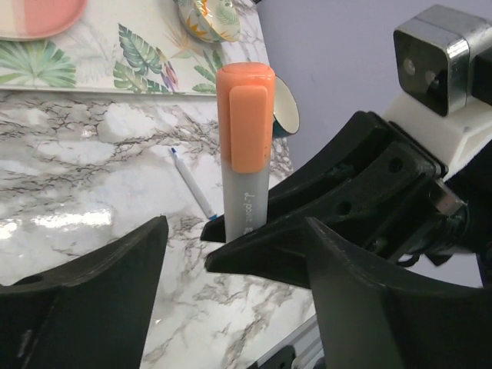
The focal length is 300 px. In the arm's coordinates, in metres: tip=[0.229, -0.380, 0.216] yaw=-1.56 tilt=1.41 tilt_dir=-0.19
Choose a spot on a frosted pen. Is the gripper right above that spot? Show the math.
Frosted pen: pixel (244, 84)
Spot straight below the gripper: (62, 270)
Gap right in the image ~ -0.042 m (measured parallel to the ground, though from here the point appears right of the landing spot)
Gap up in the image ~ 0.036 m
Image right, in the arm's axes = (cos(yaw), sin(yaw)) = (cos(-1.56), sin(-1.56)) = (0.011, -1.000)
Image up, in the arm's axes = (-sin(yaw), cos(yaw)) = (1.000, 0.011)
Move = gap right * image right + gap up * image up = -0.042 * (0.011, -1.000) + 0.036 * (1.000, 0.011) = (0.036, 0.042) m
Goal = tip + move = (0.229, -0.380) + (0.036, 0.042) = (0.265, -0.338) m
Length of the move = sqrt(0.036**2 + 0.042**2) = 0.055 m
Lined up (within 0.02 m)? 0.055 >= 0.02, so no
